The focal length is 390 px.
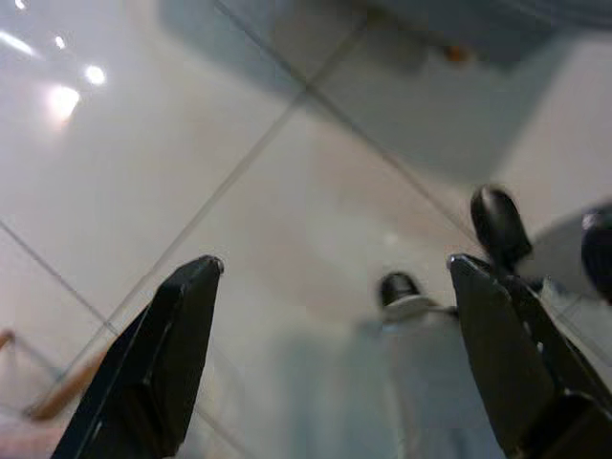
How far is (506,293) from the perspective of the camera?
8.3cm

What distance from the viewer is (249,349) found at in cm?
70.0

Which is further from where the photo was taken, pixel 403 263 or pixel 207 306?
pixel 403 263

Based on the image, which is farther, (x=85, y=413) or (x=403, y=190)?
(x=403, y=190)

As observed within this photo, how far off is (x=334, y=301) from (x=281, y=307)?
93 mm

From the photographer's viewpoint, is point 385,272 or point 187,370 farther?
point 385,272

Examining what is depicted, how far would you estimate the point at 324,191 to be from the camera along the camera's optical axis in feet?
2.198

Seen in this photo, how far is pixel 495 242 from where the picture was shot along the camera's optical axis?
58.9cm

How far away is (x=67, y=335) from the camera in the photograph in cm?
72.9

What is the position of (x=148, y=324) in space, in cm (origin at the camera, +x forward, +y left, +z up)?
(7.7, 3.2, -1.9)

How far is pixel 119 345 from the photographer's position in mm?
75

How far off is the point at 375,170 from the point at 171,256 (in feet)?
1.297

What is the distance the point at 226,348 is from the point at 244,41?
0.546m

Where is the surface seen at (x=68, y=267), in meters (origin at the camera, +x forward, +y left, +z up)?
(0.747, 0.461, -0.076)

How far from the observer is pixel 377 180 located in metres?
0.664

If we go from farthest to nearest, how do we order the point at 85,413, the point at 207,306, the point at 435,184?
the point at 435,184 > the point at 207,306 > the point at 85,413

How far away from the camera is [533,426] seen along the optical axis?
7.2cm

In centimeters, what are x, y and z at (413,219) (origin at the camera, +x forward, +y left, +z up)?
(66.1, -17.6, 1.4)

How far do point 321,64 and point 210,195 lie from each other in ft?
0.979

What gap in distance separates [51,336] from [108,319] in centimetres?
12.0

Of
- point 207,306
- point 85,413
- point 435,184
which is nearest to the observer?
point 85,413

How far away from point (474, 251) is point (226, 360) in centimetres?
47.6

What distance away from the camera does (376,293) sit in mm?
669
